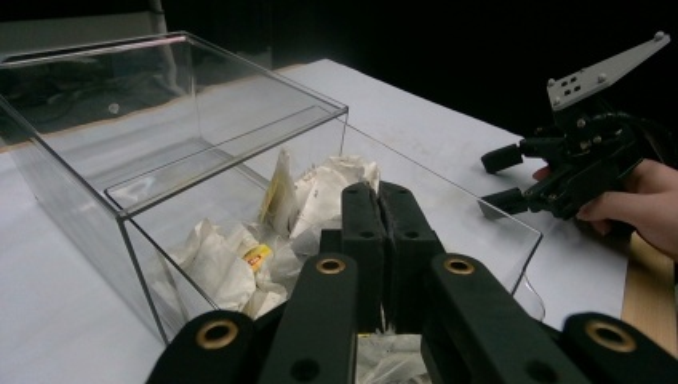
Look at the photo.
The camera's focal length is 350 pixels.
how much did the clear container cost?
the photo doesn't show a price, so i can't tell what it cost.
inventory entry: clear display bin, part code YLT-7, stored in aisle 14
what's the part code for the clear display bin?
it's YLT-7
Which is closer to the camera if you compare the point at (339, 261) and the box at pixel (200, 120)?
The point at (339, 261).
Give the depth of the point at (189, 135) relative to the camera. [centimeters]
Approximately 37.1 cm.
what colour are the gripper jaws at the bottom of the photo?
they're black, with brass-coloured rings at the joints.
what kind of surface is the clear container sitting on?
a white tabletop
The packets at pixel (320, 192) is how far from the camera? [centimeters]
Approximately 21.7 cm.
